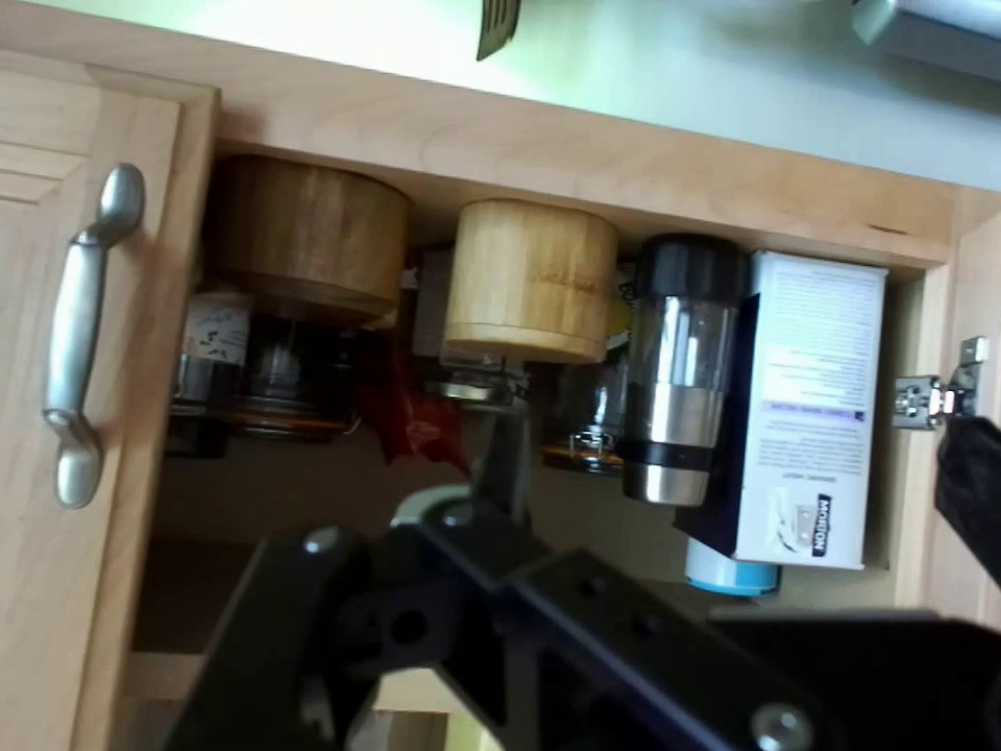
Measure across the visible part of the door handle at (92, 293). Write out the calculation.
Actual span ≈ 12.5 cm
Edge pixels: (59, 502), (113, 168)
Span in pixels = sqrt((113 - 59)^2 + (502 - 168)^2) = 338 px
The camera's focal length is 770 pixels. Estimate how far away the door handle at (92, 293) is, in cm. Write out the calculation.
Distance from the camera = focal length * actual span / span in pixels = 770 * 12.5 / 338 = 28.5 cm
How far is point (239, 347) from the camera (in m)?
0.447
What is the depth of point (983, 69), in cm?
64.8
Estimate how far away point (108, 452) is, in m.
0.282
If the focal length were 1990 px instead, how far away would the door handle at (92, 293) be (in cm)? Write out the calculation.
Distance from the camera = focal length * actual span / span in pixels = 1990 * 12.5 / 338 = 73.6 cm
